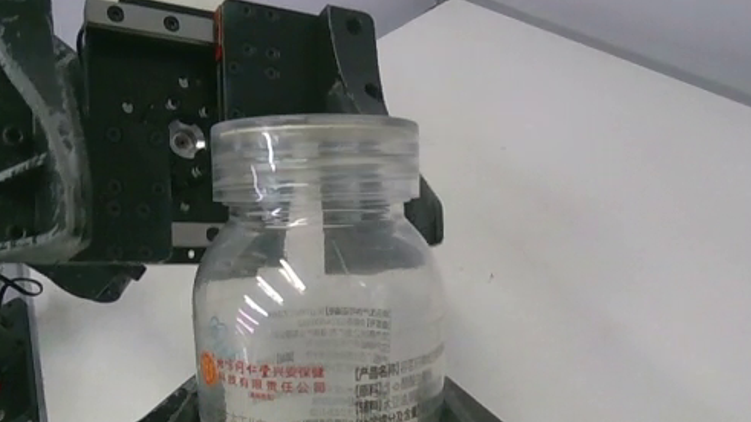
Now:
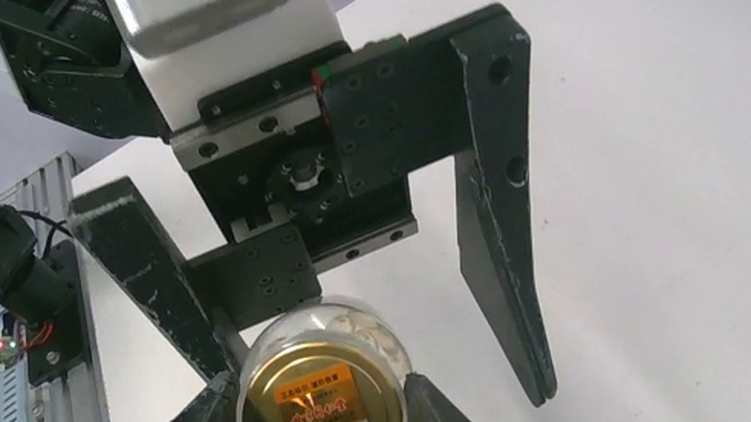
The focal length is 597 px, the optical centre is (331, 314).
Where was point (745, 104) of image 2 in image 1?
[664, 172]
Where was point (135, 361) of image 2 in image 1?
[84, 418]
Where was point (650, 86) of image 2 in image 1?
[581, 156]
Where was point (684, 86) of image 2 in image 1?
[610, 156]
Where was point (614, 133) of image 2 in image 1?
[550, 197]
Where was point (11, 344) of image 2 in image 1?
out of view
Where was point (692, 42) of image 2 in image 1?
[614, 118]
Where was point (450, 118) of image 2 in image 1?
moved
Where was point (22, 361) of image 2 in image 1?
out of view
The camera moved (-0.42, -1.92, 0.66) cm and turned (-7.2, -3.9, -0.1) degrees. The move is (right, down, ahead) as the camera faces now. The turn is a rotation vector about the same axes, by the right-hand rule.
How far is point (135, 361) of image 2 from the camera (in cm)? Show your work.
In image 1: (84, 418)
Lens distortion: small
Without the rotation = (84, 418) rotated by (7.2, 3.9, 0.1) degrees = (133, 340)
Shift in y = 340 − 361 = -21 px
Pixels from centre = 340 − 314 = 26 px
Depth = (focal length × move down − pixels from centre × move ahead) / shift = (597 × (-1.92) − 26 × 0.66) / (-21) = (-1146.24 − 17.16) / (-21) = -1163.4 / (-21) = 55.4 cm
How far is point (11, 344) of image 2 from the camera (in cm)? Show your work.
In image 1: out of view, so can't triangulate
Estimated depth ≈ 65.0 cm
